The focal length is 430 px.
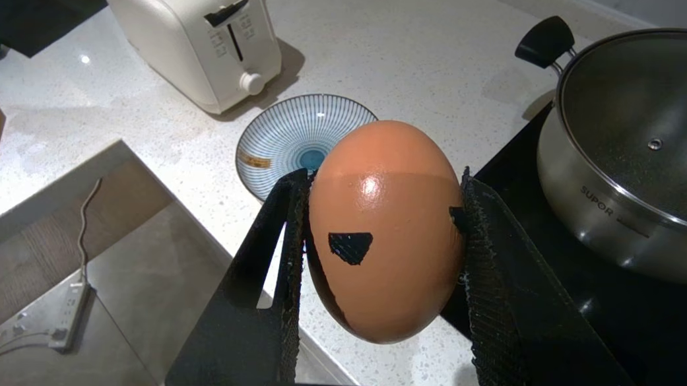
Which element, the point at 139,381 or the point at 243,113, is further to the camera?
the point at 139,381

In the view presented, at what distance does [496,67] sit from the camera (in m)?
0.62

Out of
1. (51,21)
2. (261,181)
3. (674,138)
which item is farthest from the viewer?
(51,21)

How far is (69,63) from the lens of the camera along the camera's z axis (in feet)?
2.26

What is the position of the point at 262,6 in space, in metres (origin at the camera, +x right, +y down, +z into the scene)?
(-0.097, -0.226, 0.524)

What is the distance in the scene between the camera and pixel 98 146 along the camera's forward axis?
578 mm

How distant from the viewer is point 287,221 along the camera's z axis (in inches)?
3.82

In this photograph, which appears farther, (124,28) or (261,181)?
(124,28)

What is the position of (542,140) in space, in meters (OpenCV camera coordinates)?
(0.202, -0.053, 0.432)

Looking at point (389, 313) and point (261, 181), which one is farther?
point (261, 181)

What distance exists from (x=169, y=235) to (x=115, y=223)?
221 mm

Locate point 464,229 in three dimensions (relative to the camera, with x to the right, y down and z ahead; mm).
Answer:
(29, 9, 102)

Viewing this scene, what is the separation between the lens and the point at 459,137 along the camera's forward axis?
54.6 centimetres

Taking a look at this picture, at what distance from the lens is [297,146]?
1.770 feet

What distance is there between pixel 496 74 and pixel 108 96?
0.57 metres

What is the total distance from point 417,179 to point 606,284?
1.348 feet

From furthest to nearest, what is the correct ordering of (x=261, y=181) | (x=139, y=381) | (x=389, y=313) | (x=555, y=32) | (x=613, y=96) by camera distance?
(x=139, y=381) > (x=261, y=181) > (x=555, y=32) > (x=613, y=96) > (x=389, y=313)

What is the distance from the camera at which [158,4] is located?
0.47m

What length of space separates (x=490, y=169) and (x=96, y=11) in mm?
736

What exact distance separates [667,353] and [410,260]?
16.30 inches

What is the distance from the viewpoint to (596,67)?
0.42m

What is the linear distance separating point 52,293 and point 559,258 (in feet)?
4.94

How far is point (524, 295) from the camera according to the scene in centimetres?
7.7
